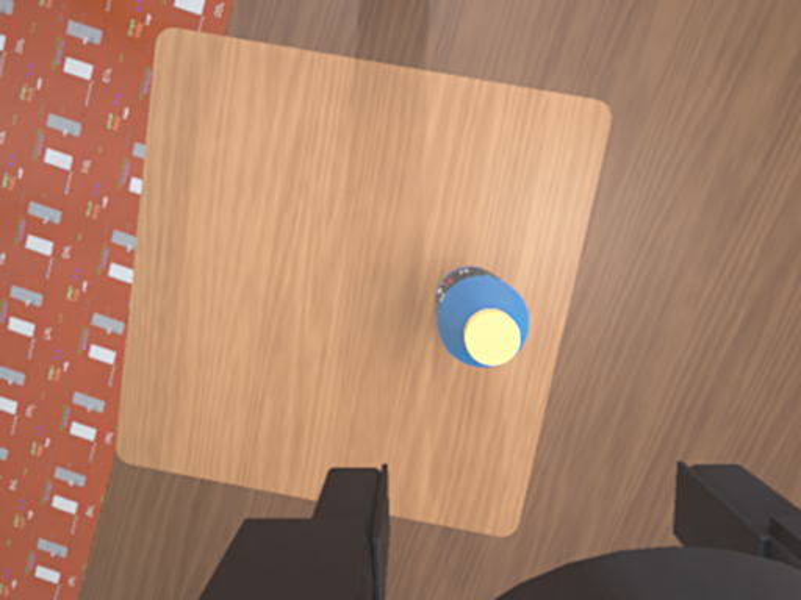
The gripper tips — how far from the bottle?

My estimate: 6.4 inches.

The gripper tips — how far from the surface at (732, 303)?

My estimate: 15.6 inches.

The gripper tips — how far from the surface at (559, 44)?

My estimate: 15.5 inches.

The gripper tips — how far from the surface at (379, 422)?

My estimate: 13.6 inches.

